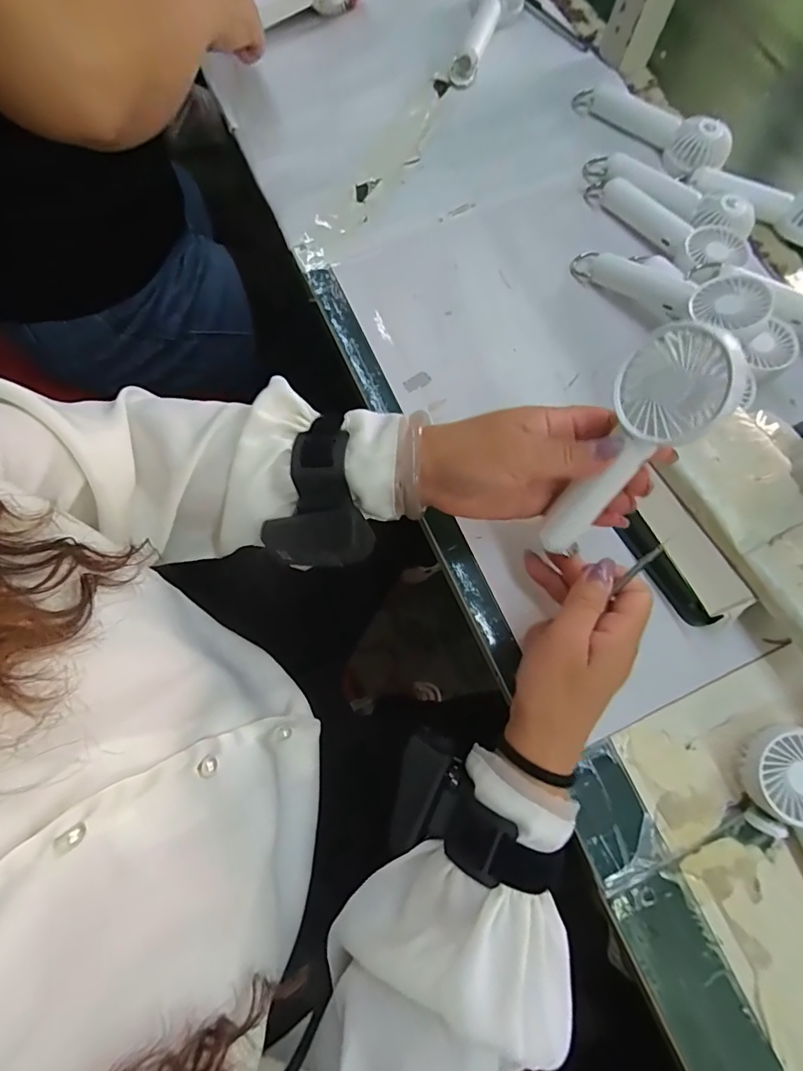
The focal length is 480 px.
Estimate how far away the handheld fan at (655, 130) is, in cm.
47.8
